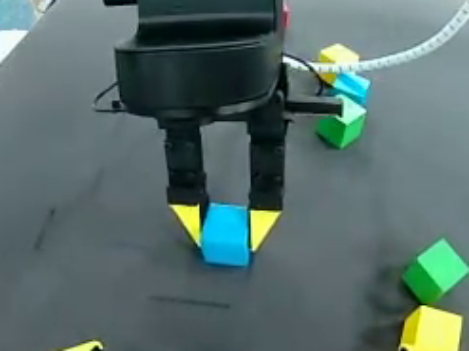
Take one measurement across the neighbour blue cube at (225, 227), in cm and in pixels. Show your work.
Real size ≈ 4.0 cm
Endpoints: (225, 205), (225, 264)
Apparent size = 264 − 205 = 59 px
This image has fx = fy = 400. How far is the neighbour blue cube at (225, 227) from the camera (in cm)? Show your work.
Depth = focal length × real size ÷ apparent size = 400 × 4.0 ÷ 59 = 27.1 cm
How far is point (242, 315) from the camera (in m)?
0.25
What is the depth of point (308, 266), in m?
0.28
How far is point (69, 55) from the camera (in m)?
0.43
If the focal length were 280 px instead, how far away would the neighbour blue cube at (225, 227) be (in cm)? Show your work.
Depth = focal length × real size ÷ apparent size = 280 × 4.0 ÷ 59 = 19.0 cm
